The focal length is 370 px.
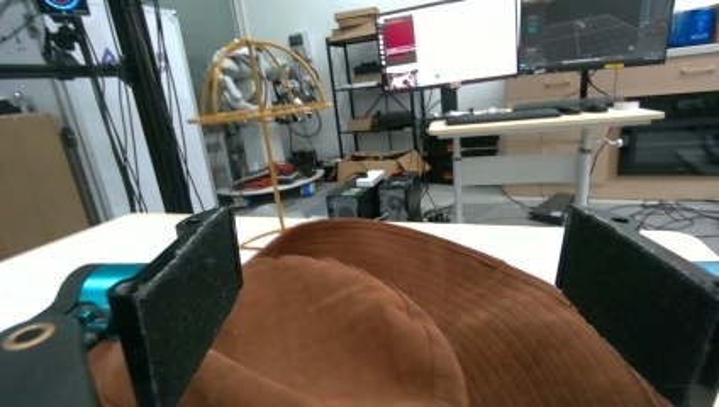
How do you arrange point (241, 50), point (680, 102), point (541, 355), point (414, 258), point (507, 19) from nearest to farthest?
point (541, 355) < point (414, 258) < point (507, 19) < point (680, 102) < point (241, 50)

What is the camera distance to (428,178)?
2.916m

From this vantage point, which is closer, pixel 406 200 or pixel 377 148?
pixel 406 200

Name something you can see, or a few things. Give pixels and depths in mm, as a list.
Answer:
- hat [365, 304]: 196 mm

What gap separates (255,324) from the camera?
202mm

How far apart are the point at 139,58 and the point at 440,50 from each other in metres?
1.228

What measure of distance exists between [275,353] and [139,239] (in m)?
0.647

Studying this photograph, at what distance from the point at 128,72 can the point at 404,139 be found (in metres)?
2.263

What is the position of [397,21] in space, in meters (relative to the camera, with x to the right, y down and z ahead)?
(0.179, -0.844, 1.693)

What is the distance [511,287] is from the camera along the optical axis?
26.0cm

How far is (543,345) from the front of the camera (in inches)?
8.18

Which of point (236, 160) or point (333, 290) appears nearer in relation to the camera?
point (333, 290)

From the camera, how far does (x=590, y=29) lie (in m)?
1.496

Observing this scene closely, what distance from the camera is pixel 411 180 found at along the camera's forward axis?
1883mm

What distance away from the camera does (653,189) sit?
2.114 m

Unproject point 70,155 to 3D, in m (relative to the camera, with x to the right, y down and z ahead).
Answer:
(-1.422, -0.241, 1.799)

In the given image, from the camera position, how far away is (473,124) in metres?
1.416

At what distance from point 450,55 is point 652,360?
1774mm
